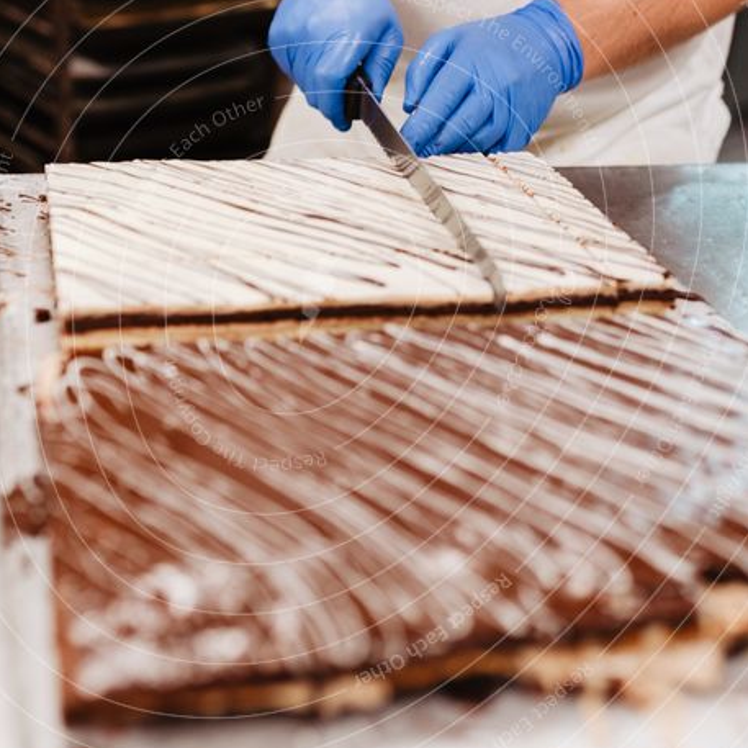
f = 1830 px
- What is the distance between the camera and the layered cake seen at 318,243?
a) 2044 mm
b) 1084 mm
- b
- I'm curious how long the layered cake seen at 318,243 is.
a) 60 mm
b) 108 mm
c) 342 mm
d) 192 mm
- c
- What is the depth value of the blue latex glove seen at 334,27?
a) 2509 mm
b) 5116 mm
c) 603 mm
d) 1230 mm
- d
